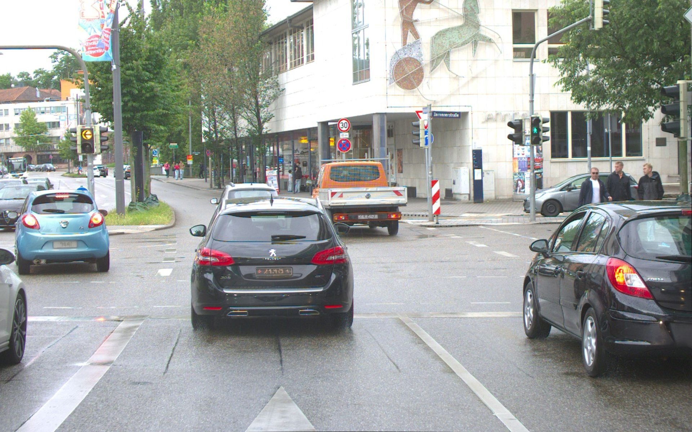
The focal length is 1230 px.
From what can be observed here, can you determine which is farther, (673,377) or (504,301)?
(504,301)

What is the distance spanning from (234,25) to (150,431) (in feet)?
220

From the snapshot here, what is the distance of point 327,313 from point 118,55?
29.4m

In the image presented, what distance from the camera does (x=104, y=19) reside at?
132 feet

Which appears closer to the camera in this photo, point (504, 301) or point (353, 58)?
point (504, 301)

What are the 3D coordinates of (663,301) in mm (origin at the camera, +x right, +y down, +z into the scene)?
(2467, 686, 9523)

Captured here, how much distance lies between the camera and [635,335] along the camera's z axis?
9.51 m

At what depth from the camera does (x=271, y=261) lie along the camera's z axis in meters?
12.5

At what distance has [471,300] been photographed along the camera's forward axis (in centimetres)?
1685

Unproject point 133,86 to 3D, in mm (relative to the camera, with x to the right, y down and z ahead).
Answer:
(-7301, -4306, 42867)

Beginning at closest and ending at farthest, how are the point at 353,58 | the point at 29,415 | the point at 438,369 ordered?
the point at 29,415 < the point at 438,369 < the point at 353,58

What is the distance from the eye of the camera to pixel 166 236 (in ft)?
109

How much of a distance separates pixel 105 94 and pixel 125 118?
3.55ft

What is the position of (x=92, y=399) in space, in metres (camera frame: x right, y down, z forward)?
(-1.89, 1.41, 9.30)

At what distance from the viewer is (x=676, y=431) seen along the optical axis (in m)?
8.27

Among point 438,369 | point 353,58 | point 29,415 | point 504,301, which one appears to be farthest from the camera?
point 353,58

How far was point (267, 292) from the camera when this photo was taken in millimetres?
12554

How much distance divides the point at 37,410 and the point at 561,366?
4.75 m

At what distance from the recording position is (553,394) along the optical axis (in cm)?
957

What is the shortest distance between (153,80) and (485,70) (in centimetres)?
1451

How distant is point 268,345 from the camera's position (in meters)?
12.5

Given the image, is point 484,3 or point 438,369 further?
point 484,3

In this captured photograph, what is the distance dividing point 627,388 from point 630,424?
4.93ft
